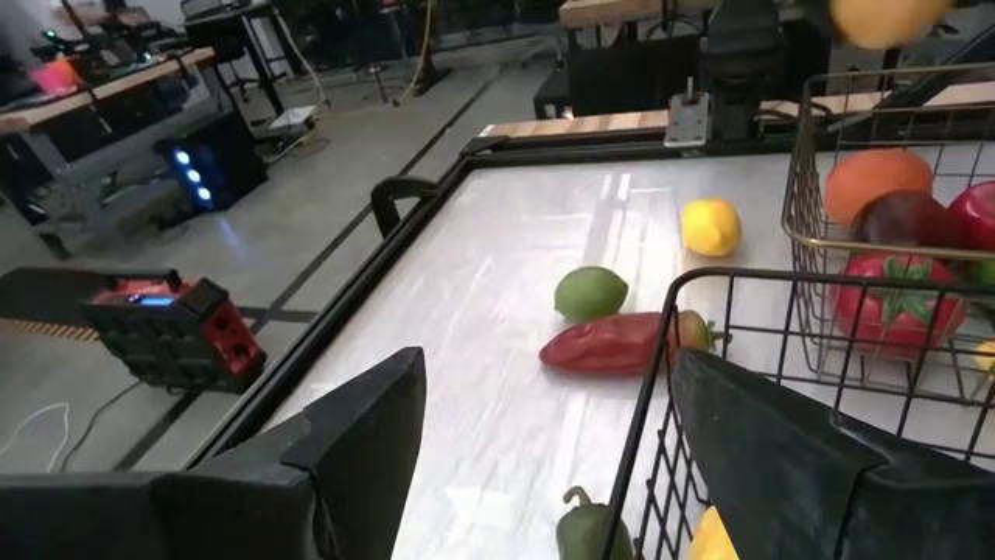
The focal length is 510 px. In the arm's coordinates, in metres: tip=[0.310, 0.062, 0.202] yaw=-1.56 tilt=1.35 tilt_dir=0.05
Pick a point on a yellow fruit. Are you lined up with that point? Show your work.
Yellow fruit: at (711, 229)
Where the gripper would land if lowered vertically: below the picture
Gap right in the picture ≈ 0.153 m
Gap up in the picture ≈ 0.326 m
Picture right, in the arm's axes = (cos(yaw), sin(yaw)) = (cos(-1.56), sin(-1.56)) = (0.011, -1.000)
Picture up, in the arm's axes = (-sin(yaw), cos(yaw)) = (1.000, 0.011)
Move = gap right × picture right + gap up × picture up = 0.153 × (0.011, -1.000) + 0.326 × (1.000, 0.011) = (0.328, -0.149) m
Target = tip + move = (0.310, 0.062) + (0.328, -0.149) = (0.638, -0.087) m
Distance to move = √(0.328² + (-0.149)²) = 0.360 m
Lined up (within 0.02 m)? 0.360 ≥ 0.02, so no
